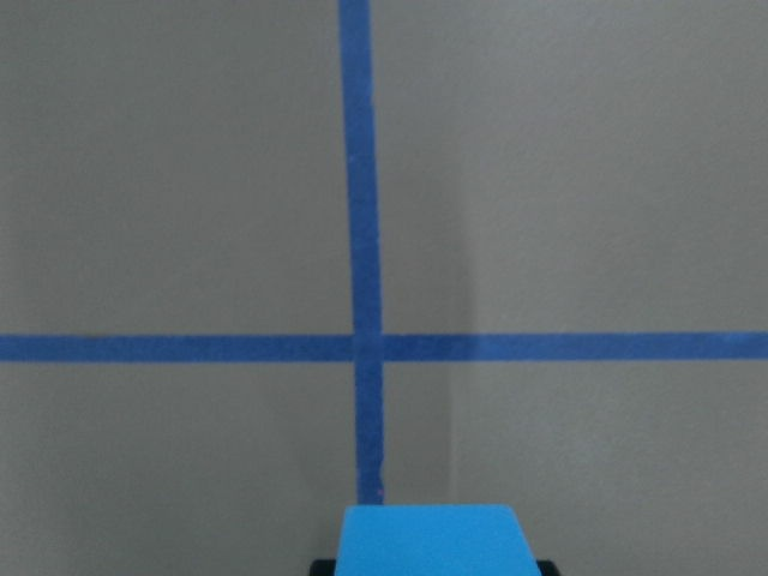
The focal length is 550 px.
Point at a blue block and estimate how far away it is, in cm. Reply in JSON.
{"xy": [388, 540], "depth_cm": 14.4}
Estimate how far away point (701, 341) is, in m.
0.19
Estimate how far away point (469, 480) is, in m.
0.20
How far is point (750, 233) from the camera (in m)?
0.19
